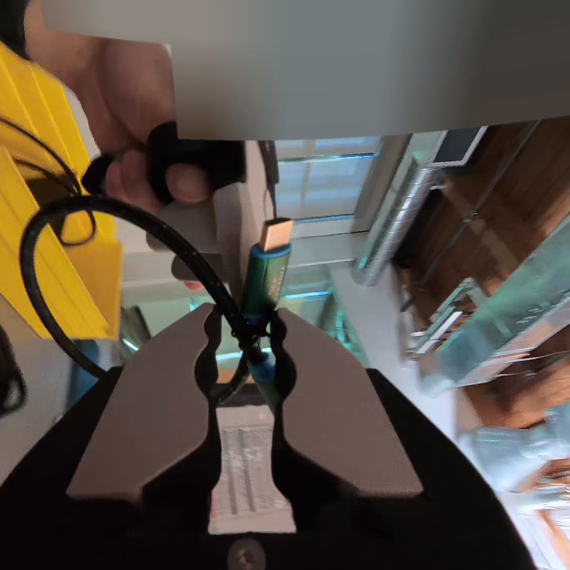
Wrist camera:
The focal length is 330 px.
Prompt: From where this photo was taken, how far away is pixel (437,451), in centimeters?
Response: 7.1

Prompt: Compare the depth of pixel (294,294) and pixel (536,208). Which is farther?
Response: pixel (294,294)

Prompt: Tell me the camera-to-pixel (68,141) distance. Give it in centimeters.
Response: 45.2

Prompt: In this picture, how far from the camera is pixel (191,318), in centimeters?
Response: 11.4

